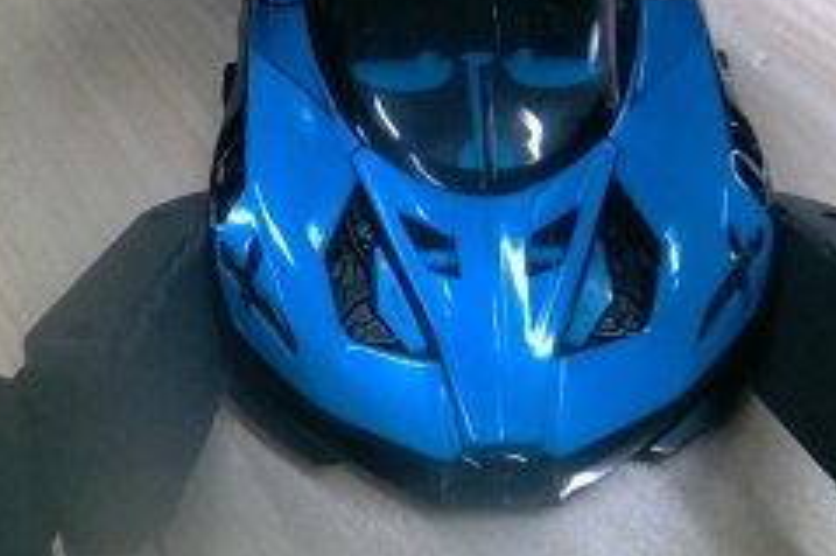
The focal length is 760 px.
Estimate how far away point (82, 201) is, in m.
0.12
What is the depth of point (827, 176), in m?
0.12
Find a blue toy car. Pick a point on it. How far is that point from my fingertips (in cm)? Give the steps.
Where the fingertips would meet: pixel (478, 239), depth ≈ 11.2 cm
Blue toy car: pixel (487, 190), depth ≈ 7.8 cm
Ahead = object depth − fingertip depth = 7.8 − 11.2 = -3.4 cm
Right of the fingertips ≈ -0.2 cm
Down from the fingertips ≈ -0.7 cm
Distance = √(ahead² + right² + down²) = √((-3.4)² + (-0.2)² + (-0.7)²) = 3.5 cm
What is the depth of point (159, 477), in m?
0.07
